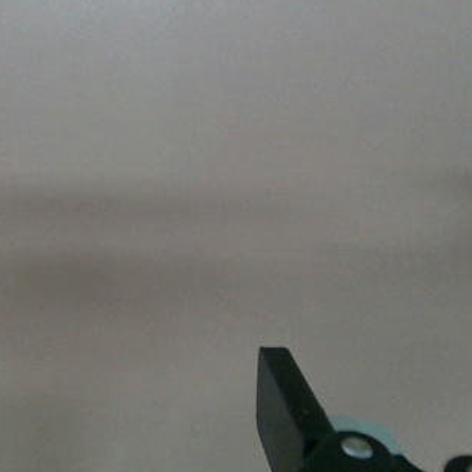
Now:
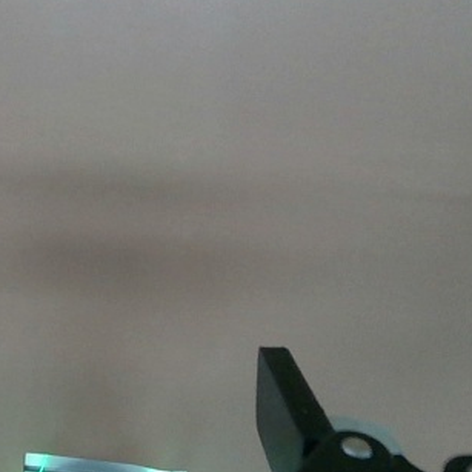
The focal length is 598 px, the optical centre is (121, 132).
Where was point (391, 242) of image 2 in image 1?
[336, 289]
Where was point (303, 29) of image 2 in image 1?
[244, 77]
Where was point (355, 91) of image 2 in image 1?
[297, 138]
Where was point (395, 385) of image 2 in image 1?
hidden
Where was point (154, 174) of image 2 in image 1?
[95, 226]
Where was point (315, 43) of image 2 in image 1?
[257, 91]
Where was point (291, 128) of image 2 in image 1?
[234, 176]
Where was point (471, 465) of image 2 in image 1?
on the gripper
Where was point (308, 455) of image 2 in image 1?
on the gripper
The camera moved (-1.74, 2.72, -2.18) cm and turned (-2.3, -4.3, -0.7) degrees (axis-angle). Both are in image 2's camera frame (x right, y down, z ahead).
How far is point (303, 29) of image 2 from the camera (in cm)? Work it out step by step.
Same point in image 1: (244, 77)
Lens distortion: small
Without the rotation = (244, 77) rotated by (2.3, 4.3, 0.7) degrees = (293, 53)
Disparity in y = 53 - 29 = 24 px
Pixels from centre = 53 - 132 = -79 px
Depth = (focal length · move down - pixels from centre · move ahead) / disparity = (598 · 2.72 - (-79) · (-2.18)) / 24 = (1626.56 - 172.22) / 24 = 1454.34 / 24 = 60.6 cm
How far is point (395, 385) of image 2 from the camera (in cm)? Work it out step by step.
Same point in image 1: hidden, so can't triangulate
Depth ≈ 67.4 cm
